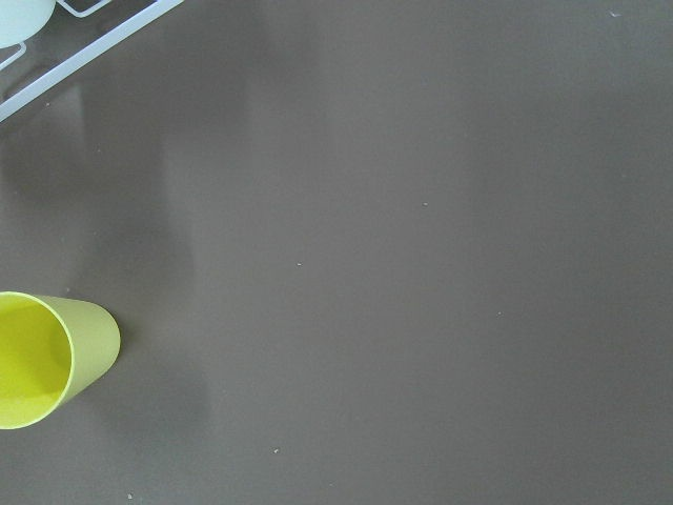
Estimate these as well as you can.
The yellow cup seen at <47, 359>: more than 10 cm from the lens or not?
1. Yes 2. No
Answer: 1
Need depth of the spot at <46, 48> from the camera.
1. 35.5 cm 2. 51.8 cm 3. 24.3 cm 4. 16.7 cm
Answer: 1
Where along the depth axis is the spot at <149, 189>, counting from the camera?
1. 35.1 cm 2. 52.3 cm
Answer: 1
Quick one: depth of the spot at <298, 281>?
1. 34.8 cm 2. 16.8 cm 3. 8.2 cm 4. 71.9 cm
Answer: 1
